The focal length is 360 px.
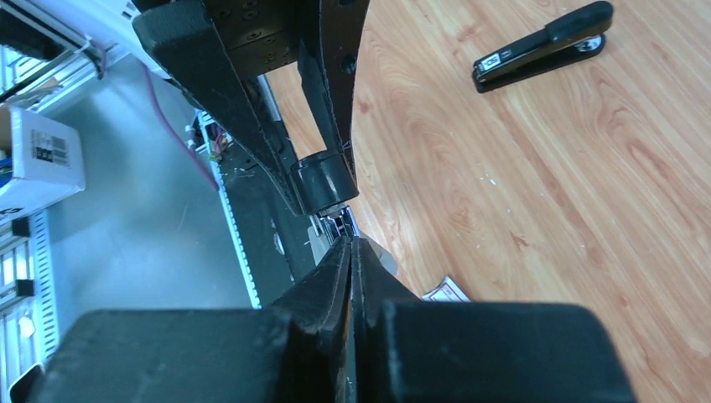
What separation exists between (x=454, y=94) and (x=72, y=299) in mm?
663

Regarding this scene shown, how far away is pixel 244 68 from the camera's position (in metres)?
0.174

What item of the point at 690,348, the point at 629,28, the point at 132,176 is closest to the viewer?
the point at 690,348

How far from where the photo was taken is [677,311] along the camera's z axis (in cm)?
34.6

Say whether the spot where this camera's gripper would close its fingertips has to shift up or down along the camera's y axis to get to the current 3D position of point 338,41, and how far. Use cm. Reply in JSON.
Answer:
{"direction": "up", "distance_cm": 7.8}

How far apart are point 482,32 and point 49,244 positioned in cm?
77.3

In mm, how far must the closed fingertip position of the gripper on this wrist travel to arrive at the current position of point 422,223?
305

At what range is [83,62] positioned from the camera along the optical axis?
0.691 metres

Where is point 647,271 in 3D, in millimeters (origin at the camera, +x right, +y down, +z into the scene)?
(300, 73, 360)

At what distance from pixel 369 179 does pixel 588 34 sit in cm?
29.3

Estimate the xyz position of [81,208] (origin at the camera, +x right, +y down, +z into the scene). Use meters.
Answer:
(-0.467, 0.016, 0.615)

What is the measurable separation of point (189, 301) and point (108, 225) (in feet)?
0.701

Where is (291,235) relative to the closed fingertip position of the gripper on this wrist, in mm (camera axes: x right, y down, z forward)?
(-75, 30, 332)

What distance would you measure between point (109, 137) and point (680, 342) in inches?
33.06

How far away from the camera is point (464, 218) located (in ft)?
1.399

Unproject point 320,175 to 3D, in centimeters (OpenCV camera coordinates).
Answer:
(-1.4, -1.1, 16.0)

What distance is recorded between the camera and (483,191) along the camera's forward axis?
1.401ft

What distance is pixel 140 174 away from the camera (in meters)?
0.593

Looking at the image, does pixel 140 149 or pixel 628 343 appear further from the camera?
pixel 140 149

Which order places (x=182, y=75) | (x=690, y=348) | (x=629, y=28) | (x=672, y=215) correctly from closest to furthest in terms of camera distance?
(x=182, y=75)
(x=690, y=348)
(x=672, y=215)
(x=629, y=28)

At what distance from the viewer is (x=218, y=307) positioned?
1.612 feet

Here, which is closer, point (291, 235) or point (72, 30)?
point (291, 235)

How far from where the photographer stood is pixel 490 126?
44.3cm

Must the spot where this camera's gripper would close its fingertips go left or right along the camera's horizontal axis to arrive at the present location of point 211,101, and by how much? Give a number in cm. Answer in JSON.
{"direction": "left", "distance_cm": 4.6}

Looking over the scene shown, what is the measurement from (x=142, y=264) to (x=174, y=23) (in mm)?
543

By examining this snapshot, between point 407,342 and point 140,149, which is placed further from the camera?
point 140,149

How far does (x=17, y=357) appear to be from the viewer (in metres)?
0.573
